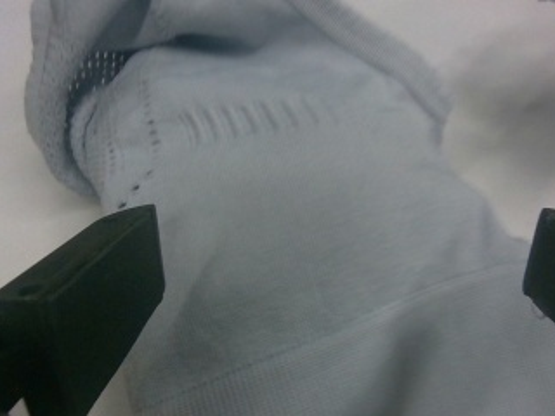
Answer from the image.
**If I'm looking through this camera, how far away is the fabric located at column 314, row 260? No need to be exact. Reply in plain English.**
The fabric located at column 314, row 260 lies at roughly 12 centimeters from the camera.

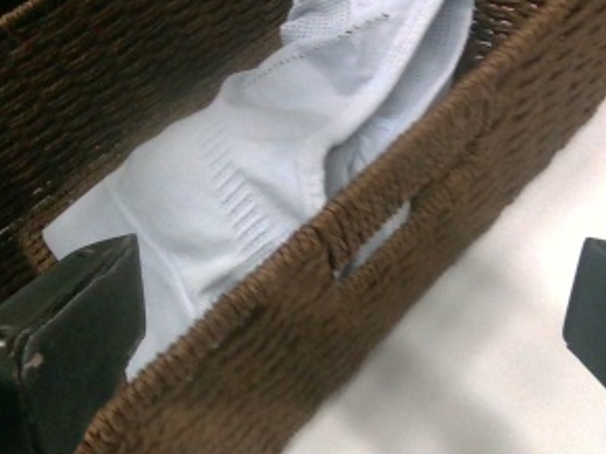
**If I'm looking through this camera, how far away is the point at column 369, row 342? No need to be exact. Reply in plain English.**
The point at column 369, row 342 lies at roughly 22 centimeters from the camera.

